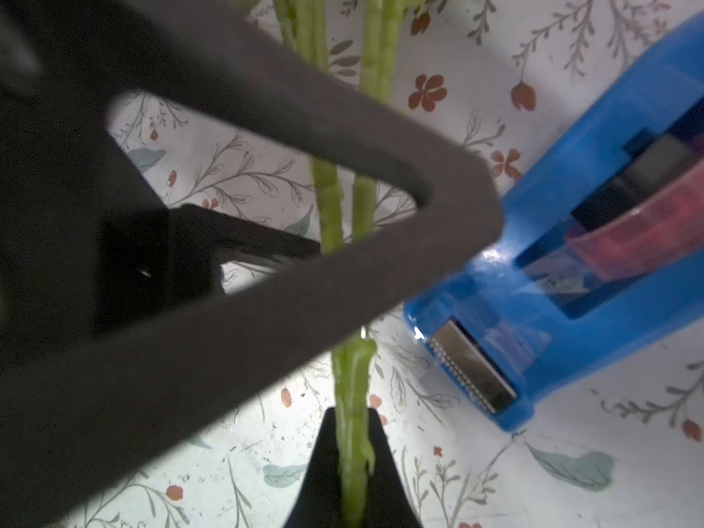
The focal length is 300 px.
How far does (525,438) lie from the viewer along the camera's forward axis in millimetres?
116

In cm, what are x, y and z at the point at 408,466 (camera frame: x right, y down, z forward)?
(2.4, 8.1, 12.8)

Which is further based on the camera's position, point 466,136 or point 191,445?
point 191,445

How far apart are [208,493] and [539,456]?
0.518ft

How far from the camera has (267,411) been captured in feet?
0.485

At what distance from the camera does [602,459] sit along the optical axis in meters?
0.109

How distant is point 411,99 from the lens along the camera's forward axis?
134mm

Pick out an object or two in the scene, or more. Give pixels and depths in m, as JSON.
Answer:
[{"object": "blue tape dispenser", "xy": [619, 237], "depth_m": 0.069}]

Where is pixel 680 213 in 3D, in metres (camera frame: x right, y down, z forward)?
(0.069, -0.010, 0.062)

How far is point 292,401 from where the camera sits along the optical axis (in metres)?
0.144

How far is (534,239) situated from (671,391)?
7.7 centimetres

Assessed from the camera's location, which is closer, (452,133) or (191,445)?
(452,133)

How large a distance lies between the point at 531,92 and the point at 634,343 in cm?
9.5

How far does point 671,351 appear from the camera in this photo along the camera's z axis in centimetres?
10.4

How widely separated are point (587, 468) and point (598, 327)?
0.063 m

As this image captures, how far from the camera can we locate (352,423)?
0.071 metres

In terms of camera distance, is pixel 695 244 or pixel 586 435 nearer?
pixel 695 244

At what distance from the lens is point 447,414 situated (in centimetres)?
12.4
